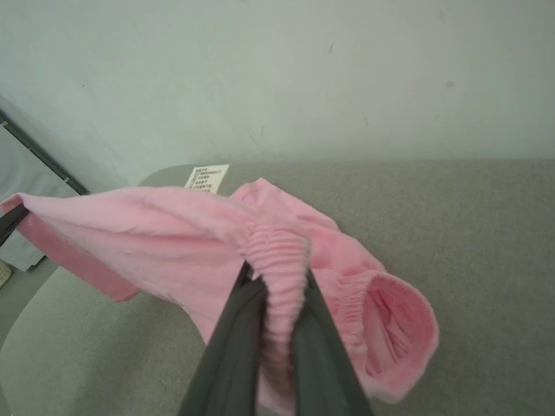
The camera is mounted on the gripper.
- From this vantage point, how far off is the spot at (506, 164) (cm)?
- Approximately 29.3 centimeters.
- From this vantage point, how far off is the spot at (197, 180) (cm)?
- It's 53.3 centimeters away.
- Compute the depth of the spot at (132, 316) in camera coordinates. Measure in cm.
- The spot at (132, 316) sits about 33.7 centimeters away.
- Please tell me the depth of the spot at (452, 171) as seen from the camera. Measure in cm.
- 31.4 centimeters, roughly.
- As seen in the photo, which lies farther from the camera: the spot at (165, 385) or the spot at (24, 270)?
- I think the spot at (24, 270).
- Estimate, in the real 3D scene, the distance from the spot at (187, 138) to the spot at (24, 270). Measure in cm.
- Roughly 136.5 centimeters.
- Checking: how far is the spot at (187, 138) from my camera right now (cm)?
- The depth is 75.0 centimeters.
